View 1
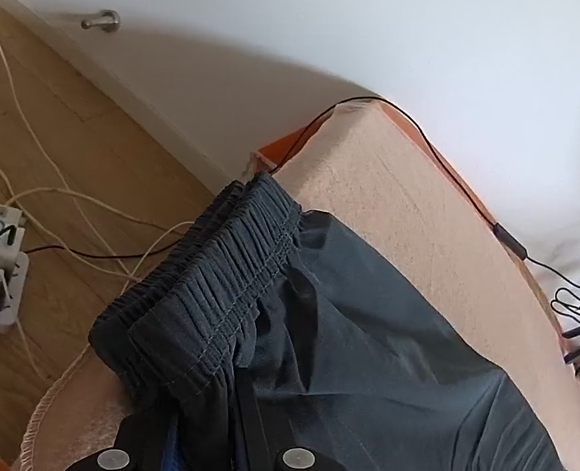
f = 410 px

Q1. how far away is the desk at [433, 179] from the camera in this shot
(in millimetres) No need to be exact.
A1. The distance between the lens and the desk at [433, 179] is 457 mm.

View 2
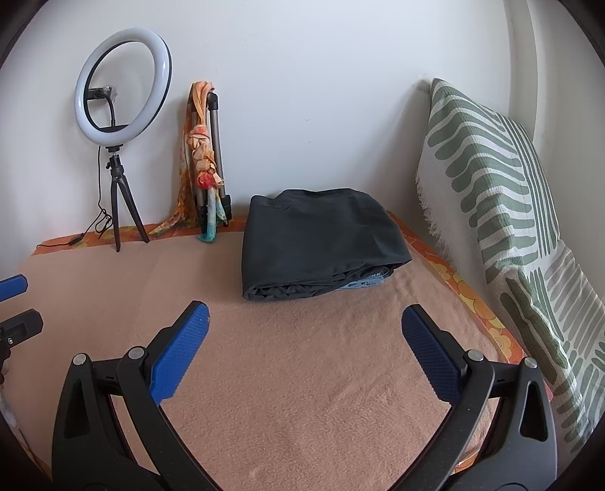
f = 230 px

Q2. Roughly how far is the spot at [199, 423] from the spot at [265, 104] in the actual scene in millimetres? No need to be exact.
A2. Straight-line distance, the spot at [199, 423] to the spot at [265, 104]: 566 mm.

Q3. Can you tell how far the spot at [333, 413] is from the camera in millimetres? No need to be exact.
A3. The camera's distance to the spot at [333, 413] comes out to 193 mm.

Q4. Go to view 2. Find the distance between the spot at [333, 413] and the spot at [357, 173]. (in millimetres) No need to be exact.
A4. Taking depth into account, the spot at [333, 413] and the spot at [357, 173] are 541 mm apart.

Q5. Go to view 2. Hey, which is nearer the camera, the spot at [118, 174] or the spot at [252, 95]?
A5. Depth-wise, of the spot at [118, 174] and the spot at [252, 95], the nearer is the spot at [118, 174].

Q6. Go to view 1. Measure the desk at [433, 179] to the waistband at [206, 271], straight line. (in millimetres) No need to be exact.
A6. A string stretched from the desk at [433, 179] to the waistband at [206, 271] would measure 402 mm.

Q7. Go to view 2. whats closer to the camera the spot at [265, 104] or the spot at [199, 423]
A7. Between the spot at [265, 104] and the spot at [199, 423], the one more in the foreground is the spot at [199, 423].

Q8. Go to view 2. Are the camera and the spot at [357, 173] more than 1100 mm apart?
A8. no

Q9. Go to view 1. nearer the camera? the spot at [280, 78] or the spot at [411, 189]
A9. From the camera's viewpoint, the closer of the spot at [280, 78] and the spot at [411, 189] is the spot at [411, 189].

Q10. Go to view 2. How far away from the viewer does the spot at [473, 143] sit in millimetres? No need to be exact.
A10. The z-distance from the camera to the spot at [473, 143] is 395 mm.

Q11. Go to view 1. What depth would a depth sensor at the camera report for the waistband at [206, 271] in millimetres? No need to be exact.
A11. The camera is separated from the waistband at [206, 271] by 112 mm.

